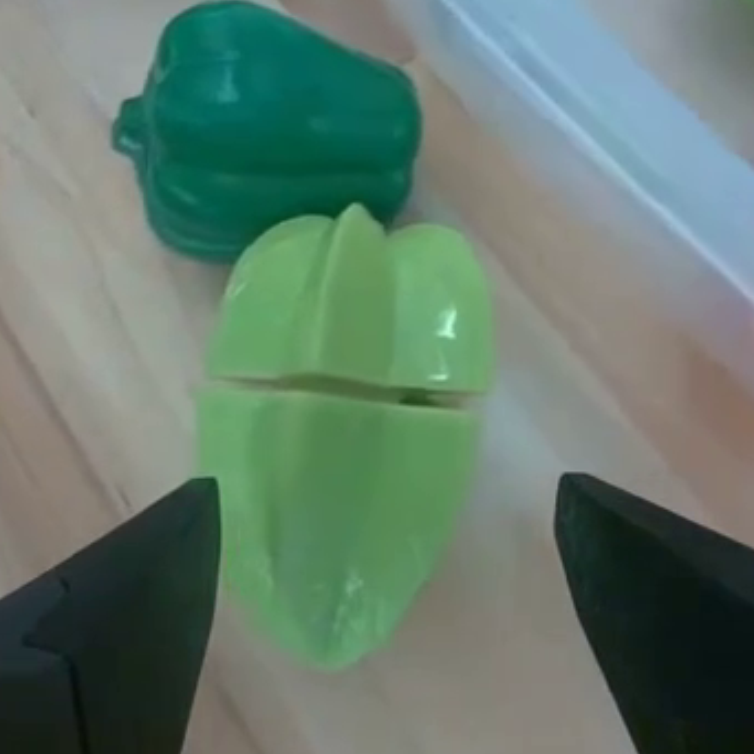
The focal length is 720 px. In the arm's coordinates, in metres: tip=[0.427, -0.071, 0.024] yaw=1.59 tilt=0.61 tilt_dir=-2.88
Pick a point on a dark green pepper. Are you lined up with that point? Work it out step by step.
Dark green pepper: at (267, 133)
Where the gripper would land if lowered vertically: (394, 500)
Gap right in the image: about -0.020 m
Gap up in the image: about 0.060 m
Image right, in the arm's axes = (cos(yaw), sin(yaw)) = (cos(1.59), sin(1.59)) = (-0.019, 1.000)
Image up, in the arm's axes = (-sin(yaw), cos(yaw)) = (-1.000, -0.019)
Move = gap right * image right + gap up * image up = -0.020 * (-0.019, 1.000) + 0.060 * (-1.000, -0.019) = (-0.060, -0.021) m
Target = tip + move = (0.427, -0.071) + (-0.060, -0.021) = (0.367, -0.092) m
Distance to move = sqrt((-0.060)^2 + (-0.021)^2) = 0.064 m
Lined up (within 0.02 m)? 0.064 >= 0.02, so no
